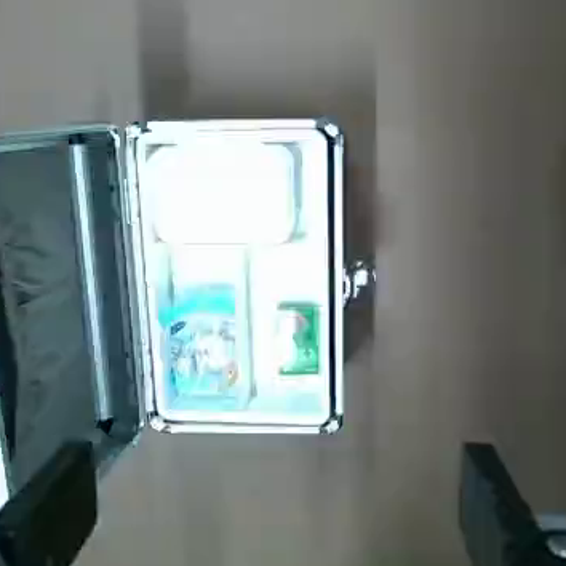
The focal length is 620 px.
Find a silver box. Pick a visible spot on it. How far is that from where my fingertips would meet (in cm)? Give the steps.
Where the fingertips would meet: pixel (281, 453), depth ≈ 15.6 cm
Silver box: pixel (131, 275), depth ≈ 49.5 cm
Forward = object depth − fingertip depth = 49.5 − 15.6 = 33.9 cm
Right of the fingertips ≈ -13.7 cm
Down from the fingertips ≈ -3.2 cm
Straight-line distance = √(forward² + right² + down²) = √(33.9² + (-13.7)² + (-3.2)²) = 36.7 cm
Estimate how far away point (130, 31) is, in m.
0.552
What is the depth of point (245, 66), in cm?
55.5
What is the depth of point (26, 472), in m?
0.400
